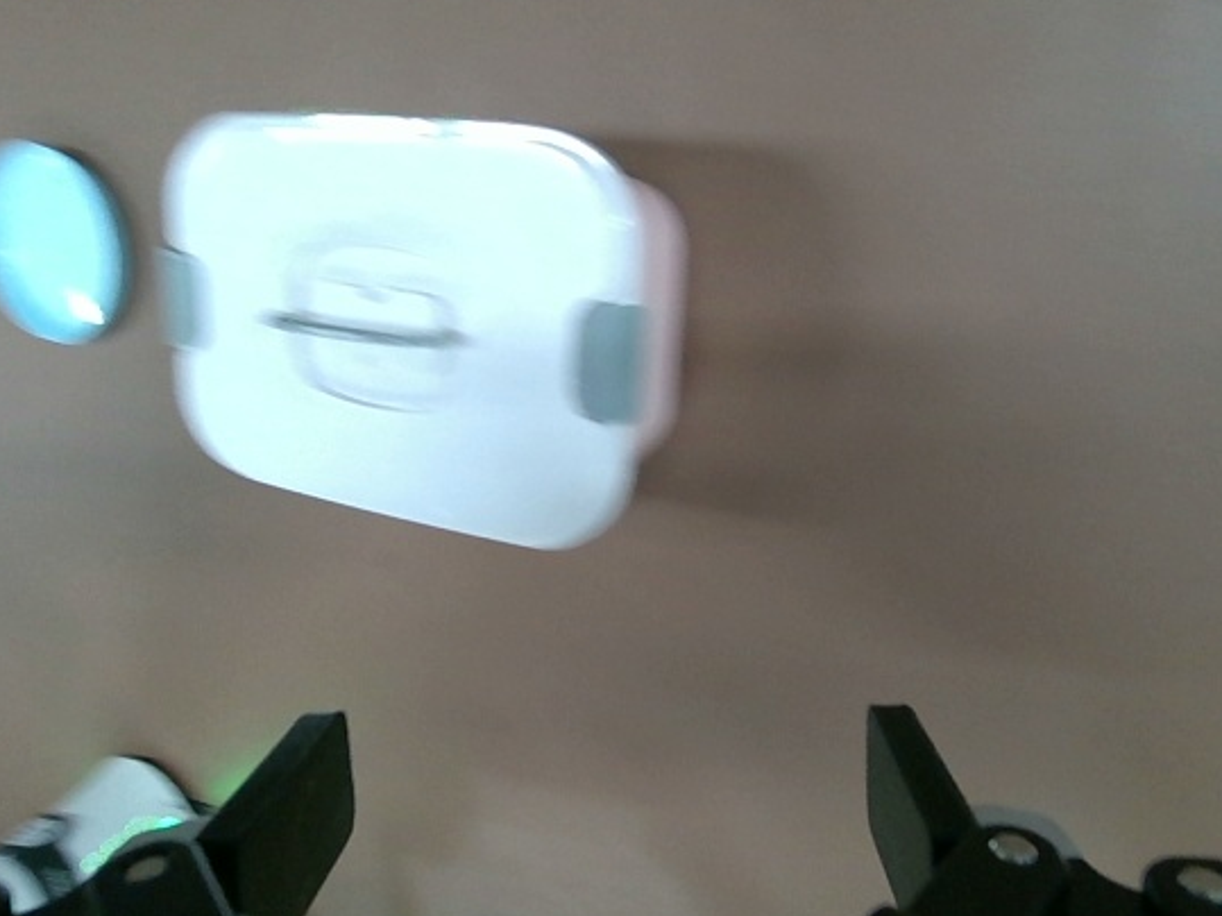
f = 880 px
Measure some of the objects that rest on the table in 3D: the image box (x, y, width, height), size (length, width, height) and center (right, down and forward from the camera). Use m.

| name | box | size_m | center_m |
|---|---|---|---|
| white plastic food container | [163, 113, 519, 436] | [0.335, 0.236, 0.158] | [-0.106, -0.097, 0.591] |

